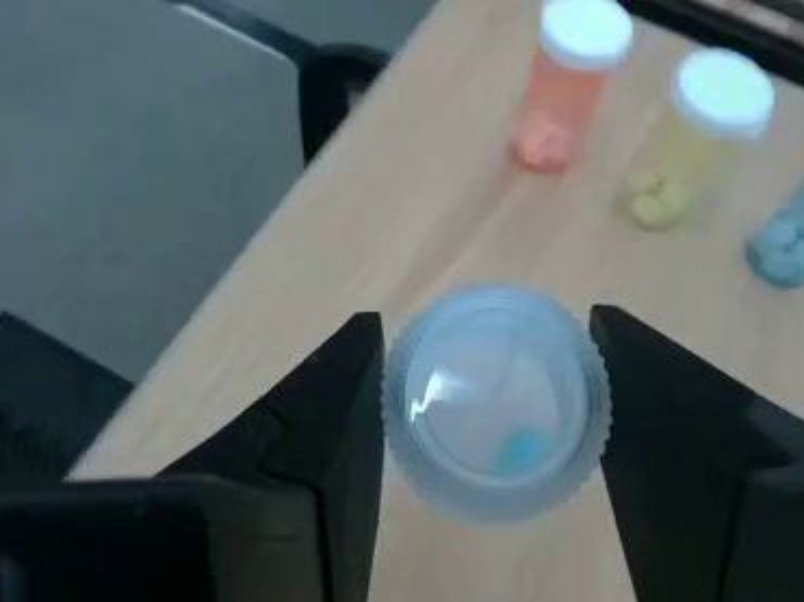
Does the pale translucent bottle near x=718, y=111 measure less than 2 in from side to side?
Yes
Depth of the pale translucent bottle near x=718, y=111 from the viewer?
Approx. 0.182 m
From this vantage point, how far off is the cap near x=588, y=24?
Approx. 0.194 m
